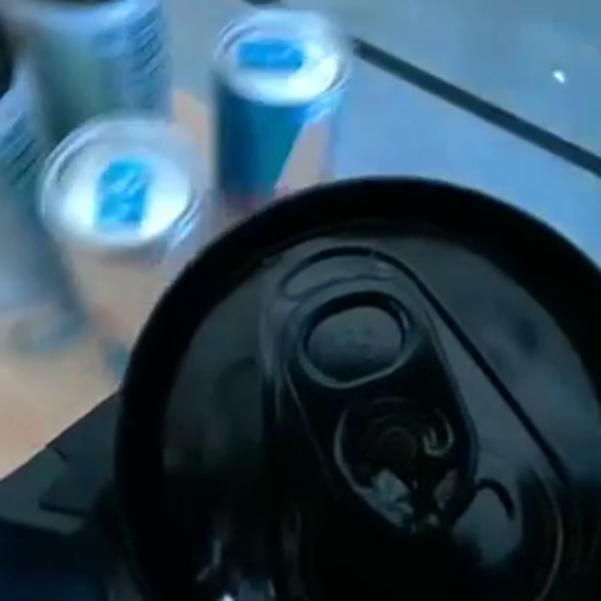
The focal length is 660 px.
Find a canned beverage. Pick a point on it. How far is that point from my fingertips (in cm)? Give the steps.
Where the fingertips would meet: at (350, 405), depth ≈ 10.9 cm
Canned beverage: at (281, 47), depth ≈ 26.6 cm
Ahead = object depth - fingertip depth = 26.6 - 10.9 = 15.7 cm
Right of the fingertips ≈ -1.2 cm
Down from the fingertips ≈ -11.7 cm
Straight-line distance = √(ahead² + right² + down²) = √(15.7² + (-1.2)² + (-11.7)²) = 19.6 cm
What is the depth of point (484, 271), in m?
0.083
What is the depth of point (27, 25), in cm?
23.3
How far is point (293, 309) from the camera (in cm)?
8.1
